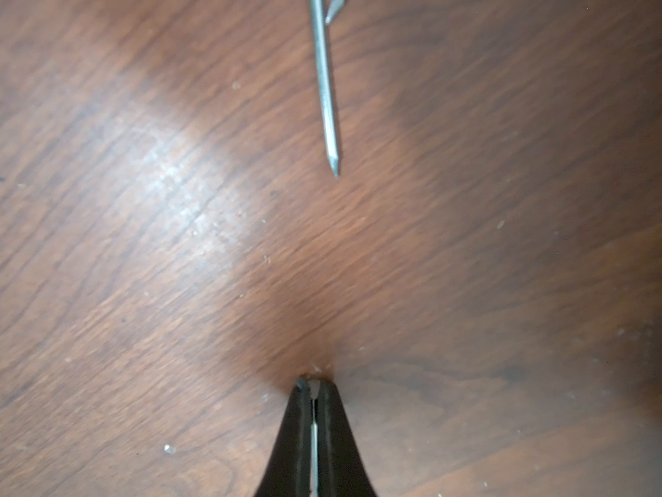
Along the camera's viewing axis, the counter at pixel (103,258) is 7.5 centimeters out.
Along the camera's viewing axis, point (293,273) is 8.0 centimeters out.
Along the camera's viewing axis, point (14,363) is 8.5 centimeters out.
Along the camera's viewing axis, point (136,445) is 10.2 centimeters out.
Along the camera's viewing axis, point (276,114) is 6.5 centimeters out.
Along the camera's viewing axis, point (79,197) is 6.8 centimeters out.
